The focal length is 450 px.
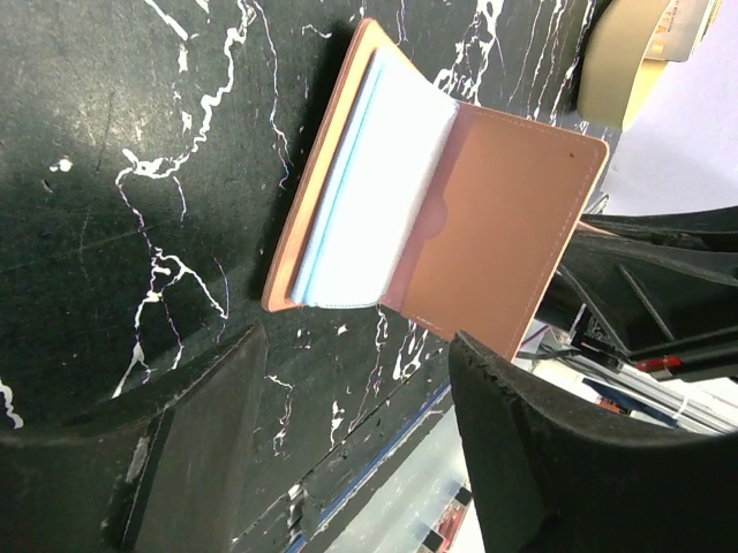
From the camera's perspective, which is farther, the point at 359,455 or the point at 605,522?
the point at 359,455

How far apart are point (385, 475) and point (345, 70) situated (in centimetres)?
35.0

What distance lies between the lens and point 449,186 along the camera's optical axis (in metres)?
0.200

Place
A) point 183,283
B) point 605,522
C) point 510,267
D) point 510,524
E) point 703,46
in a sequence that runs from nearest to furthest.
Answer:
point 605,522, point 510,524, point 183,283, point 510,267, point 703,46

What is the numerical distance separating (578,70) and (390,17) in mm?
268

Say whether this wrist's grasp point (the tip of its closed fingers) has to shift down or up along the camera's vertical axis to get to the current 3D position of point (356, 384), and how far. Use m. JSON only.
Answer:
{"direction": "down", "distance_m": 0.044}

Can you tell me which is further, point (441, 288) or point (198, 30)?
point (441, 288)

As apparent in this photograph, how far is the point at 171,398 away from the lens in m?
0.087

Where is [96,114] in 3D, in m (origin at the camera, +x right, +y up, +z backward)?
(-0.059, 0.037, -0.101)

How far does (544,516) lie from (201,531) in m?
0.067

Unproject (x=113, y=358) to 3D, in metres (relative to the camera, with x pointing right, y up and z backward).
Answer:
(-0.072, -0.023, -0.130)

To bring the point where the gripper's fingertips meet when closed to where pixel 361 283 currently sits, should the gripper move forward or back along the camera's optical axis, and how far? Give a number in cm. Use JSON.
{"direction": "forward", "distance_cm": 4.7}

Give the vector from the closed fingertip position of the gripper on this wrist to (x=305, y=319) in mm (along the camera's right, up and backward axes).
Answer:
(-23, 1, -51)

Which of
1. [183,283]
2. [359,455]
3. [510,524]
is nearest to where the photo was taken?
[510,524]

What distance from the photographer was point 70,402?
12.5 cm

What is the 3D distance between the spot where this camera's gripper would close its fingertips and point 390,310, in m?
0.117

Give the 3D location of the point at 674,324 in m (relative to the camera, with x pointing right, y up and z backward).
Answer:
(0.149, -0.021, -0.213)

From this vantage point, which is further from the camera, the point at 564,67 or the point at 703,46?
the point at 703,46

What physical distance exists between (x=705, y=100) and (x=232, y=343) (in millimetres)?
720

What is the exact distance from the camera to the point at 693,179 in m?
0.635

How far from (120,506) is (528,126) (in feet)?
0.600

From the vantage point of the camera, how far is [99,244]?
4.47 inches

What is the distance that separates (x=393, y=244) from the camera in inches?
8.03

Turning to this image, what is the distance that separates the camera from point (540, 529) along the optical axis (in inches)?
2.85

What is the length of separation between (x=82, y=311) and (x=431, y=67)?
0.165 m

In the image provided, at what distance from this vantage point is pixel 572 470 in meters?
0.061

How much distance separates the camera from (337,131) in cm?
15.1
